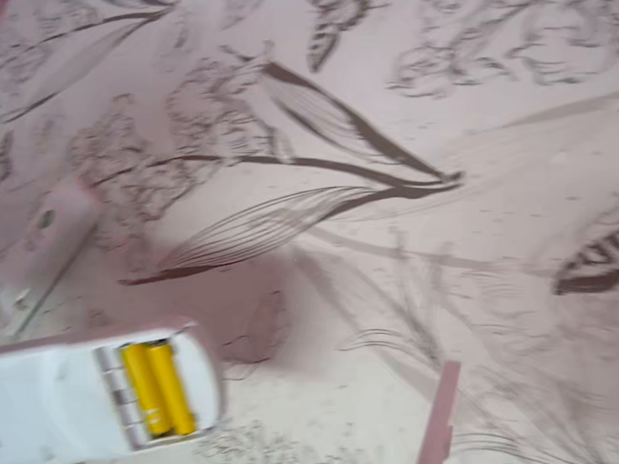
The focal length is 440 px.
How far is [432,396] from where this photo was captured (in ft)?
0.681

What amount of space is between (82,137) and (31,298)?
146mm

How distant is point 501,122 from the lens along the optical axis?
23.7cm

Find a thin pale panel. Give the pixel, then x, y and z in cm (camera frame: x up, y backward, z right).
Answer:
(434, 444), at (-4.1, -8.3, 2.6)

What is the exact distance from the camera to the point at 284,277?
28.7 cm

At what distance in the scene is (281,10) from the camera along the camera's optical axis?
1.237 ft

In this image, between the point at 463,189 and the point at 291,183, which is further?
the point at 291,183

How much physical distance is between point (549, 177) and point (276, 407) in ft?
0.637

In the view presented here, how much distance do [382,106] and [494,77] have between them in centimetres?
7.2

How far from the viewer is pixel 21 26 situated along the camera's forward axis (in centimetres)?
63.5

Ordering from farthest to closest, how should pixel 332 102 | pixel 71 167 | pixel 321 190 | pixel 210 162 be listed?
pixel 71 167, pixel 210 162, pixel 332 102, pixel 321 190

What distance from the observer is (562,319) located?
0.605ft

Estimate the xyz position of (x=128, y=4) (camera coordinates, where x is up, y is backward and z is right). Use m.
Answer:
(0.207, -0.514, -0.169)

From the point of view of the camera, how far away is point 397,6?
0.310m

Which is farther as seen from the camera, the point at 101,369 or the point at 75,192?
the point at 75,192

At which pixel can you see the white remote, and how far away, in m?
[18, 405], 0.212 m

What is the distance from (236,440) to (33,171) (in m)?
0.362

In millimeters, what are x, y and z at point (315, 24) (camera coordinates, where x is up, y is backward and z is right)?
(142, -350, 9)

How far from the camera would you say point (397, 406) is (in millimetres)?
217
